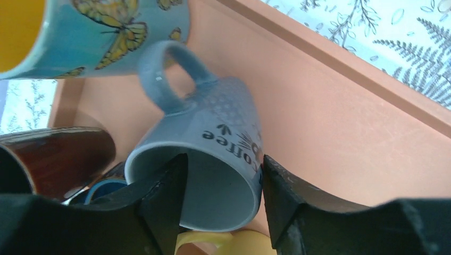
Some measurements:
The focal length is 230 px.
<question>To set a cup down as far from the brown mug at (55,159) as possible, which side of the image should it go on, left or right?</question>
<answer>right</answer>
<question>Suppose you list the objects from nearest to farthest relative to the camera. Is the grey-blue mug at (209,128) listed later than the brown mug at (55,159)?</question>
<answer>no</answer>
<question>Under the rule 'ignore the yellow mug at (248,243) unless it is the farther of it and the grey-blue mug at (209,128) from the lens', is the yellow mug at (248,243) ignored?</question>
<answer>no</answer>
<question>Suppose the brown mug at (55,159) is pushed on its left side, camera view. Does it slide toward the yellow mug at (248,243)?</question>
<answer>yes</answer>
